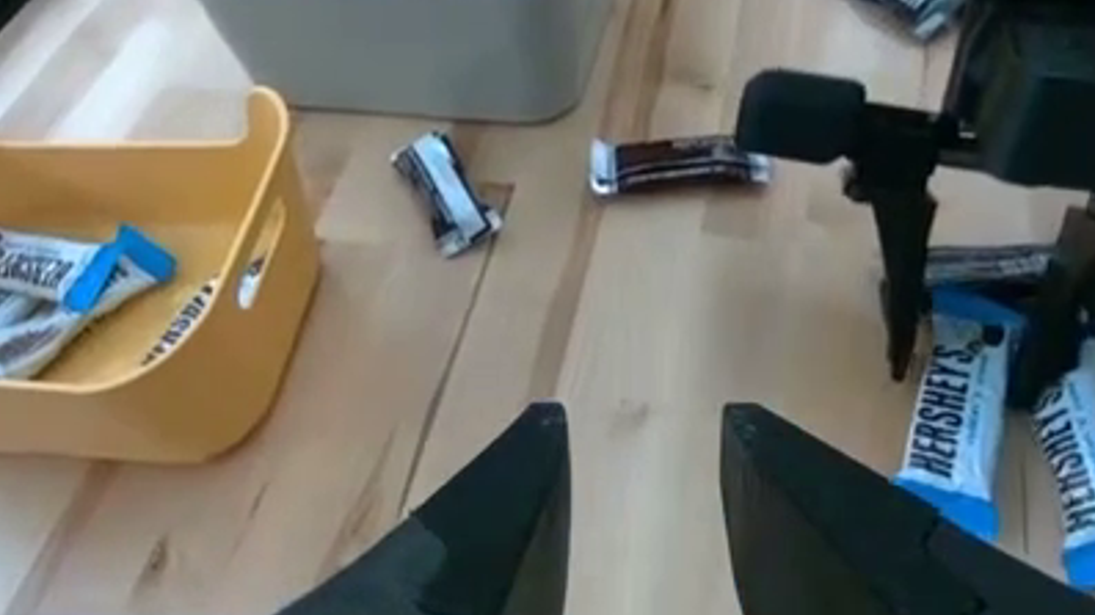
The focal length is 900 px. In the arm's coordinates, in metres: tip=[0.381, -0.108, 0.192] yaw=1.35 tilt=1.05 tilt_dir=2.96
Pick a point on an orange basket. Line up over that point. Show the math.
Orange basket: pixel (9, 304)
Going straight down, the gripper lands: below the image
Gap right in the image ~ -0.265 m
Gap up in the image ~ 0.186 m
Image right, in the arm's axes = (cos(yaw), sin(yaw)) = (cos(1.35), sin(1.35)) = (0.219, 0.976)
Image up, in the arm's axes = (-sin(yaw), cos(yaw)) = (-0.976, 0.219)
Move = gap right * image right + gap up * image up = -0.265 * (0.219, 0.976) + 0.186 * (-0.976, 0.219) = (-0.240, -0.218) m
Goal = tip + move = (0.381, -0.108) + (-0.240, -0.218) = (0.141, -0.326) m
Distance to move = sqrt((-0.240)**2 + (-0.218)**2) = 0.324 m
Lined up already (within 0.02 m)? 0.324 >= 0.02, so no
